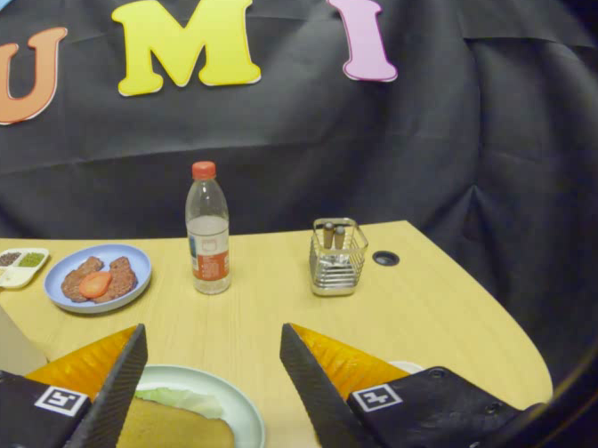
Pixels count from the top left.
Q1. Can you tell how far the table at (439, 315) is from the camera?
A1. Approximately 412 millimeters.

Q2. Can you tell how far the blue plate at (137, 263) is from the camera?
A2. Approximately 472 millimeters.

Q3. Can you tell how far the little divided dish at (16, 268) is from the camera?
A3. Approximately 371 millimeters.

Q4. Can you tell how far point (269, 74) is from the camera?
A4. Approximately 621 millimeters.

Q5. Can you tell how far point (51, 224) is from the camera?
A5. Approximately 587 millimeters.

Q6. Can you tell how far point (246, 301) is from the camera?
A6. Approximately 441 millimeters.

